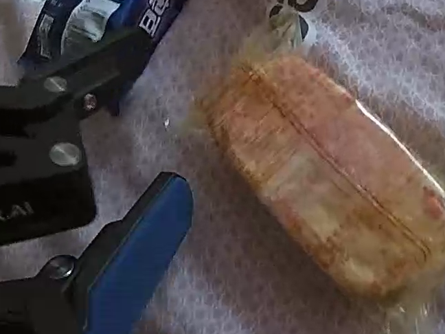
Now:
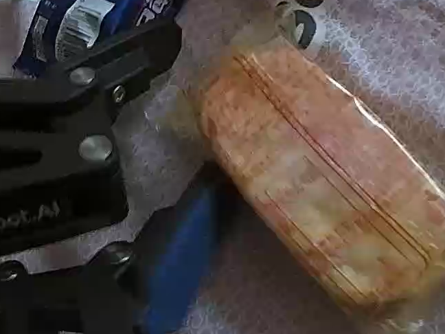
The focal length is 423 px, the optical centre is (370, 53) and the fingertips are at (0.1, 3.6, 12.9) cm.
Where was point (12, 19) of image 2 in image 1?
[14, 17]
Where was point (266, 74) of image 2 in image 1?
[272, 82]
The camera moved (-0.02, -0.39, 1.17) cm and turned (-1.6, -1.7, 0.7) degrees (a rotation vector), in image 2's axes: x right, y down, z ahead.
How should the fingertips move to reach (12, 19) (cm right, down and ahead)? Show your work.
Same point in image 1: (14, 17)
Lens distortion: too large to triangulate
Depth ~ 15.1 cm
Right of the camera ~ -17.6 cm
Down from the camera ~ -1.7 cm
From the fingertips = (right, down, depth) - fingertips = (-17.6, -1.7, 15.1) - (0.1, 3.6, 12.9) = (-17.7, -5.3, 2.2) cm
Between the fingers? no
